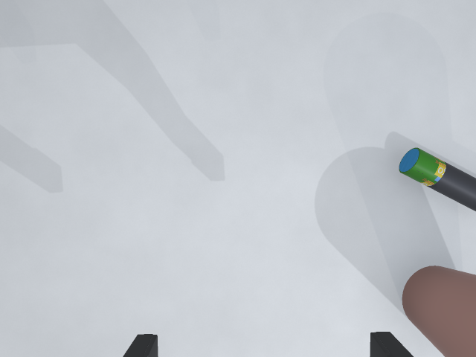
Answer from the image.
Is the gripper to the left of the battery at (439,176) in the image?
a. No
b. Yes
b
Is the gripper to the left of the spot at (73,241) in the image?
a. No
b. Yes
a
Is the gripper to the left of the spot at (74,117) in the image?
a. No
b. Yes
a
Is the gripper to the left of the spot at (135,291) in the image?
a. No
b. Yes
a
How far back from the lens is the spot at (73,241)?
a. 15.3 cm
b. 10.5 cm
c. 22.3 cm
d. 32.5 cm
c
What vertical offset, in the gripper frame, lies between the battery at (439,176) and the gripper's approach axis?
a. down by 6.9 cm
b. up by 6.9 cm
b
